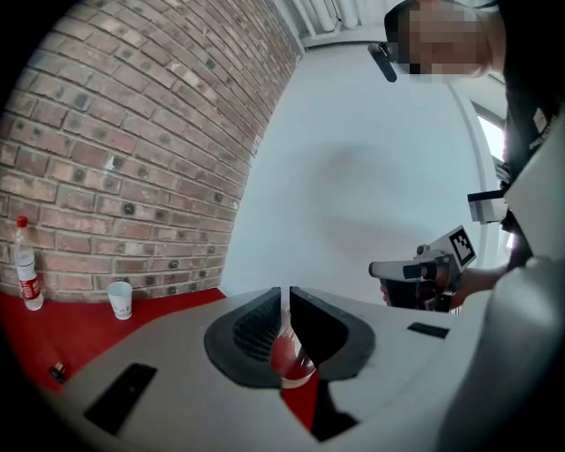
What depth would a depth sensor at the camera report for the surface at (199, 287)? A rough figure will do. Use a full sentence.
The distance between the lens and the surface at (199, 287) is 516 mm.
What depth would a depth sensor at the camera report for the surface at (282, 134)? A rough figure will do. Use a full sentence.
The distance between the lens and the surface at (282, 134) is 599 mm.
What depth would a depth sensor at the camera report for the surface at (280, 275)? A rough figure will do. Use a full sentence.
The distance between the lens and the surface at (280, 275) is 515 mm.
